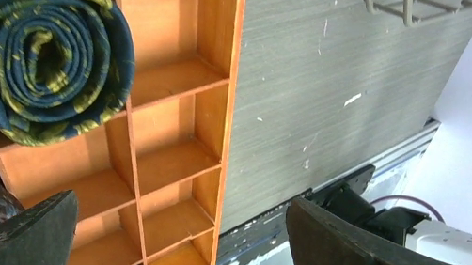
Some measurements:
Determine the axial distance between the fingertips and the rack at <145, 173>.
10.7 centimetres
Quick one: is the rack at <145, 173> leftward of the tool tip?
yes
